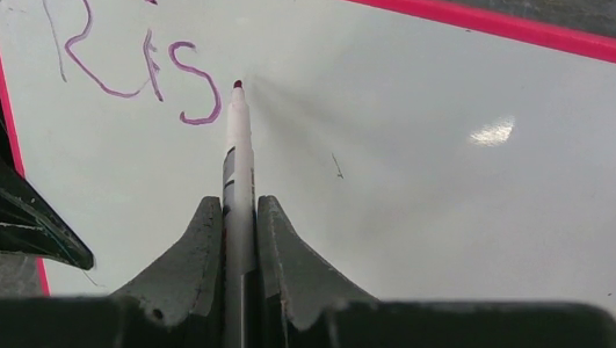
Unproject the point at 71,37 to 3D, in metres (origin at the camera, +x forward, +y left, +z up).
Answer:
(0.215, 0.108, 0.062)

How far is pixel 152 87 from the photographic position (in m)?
0.214

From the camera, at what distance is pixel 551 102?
0.532ft

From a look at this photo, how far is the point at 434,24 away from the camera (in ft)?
0.533

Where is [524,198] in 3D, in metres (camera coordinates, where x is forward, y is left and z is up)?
(0.181, -0.073, -0.008)

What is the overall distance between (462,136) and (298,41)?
0.216ft

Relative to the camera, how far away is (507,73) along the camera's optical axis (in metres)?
0.162

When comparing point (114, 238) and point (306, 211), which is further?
point (114, 238)

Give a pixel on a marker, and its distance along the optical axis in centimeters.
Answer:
(237,147), 15.4 centimeters

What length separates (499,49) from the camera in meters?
0.160

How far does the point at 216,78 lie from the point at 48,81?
0.323 feet

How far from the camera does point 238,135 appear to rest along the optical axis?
16.1 cm

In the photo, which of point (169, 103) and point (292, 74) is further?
point (169, 103)

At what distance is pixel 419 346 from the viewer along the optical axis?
0.034 m

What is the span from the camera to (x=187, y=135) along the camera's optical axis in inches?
8.68

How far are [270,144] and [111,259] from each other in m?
0.144

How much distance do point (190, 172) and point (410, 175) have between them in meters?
0.100
